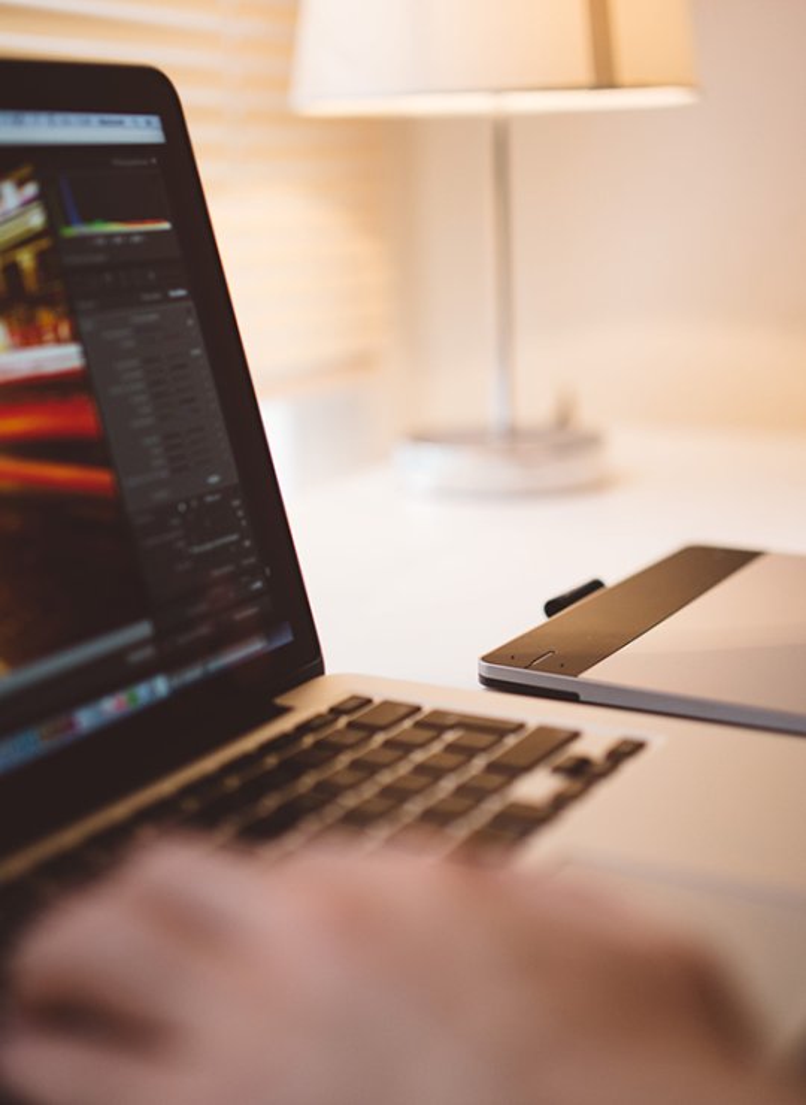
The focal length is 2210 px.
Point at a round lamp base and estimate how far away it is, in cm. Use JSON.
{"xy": [505, 460], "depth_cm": 156.0}
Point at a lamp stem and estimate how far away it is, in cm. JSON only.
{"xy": [502, 279], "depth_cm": 162.5}
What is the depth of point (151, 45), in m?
1.68
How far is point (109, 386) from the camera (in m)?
1.01
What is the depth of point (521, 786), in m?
0.97
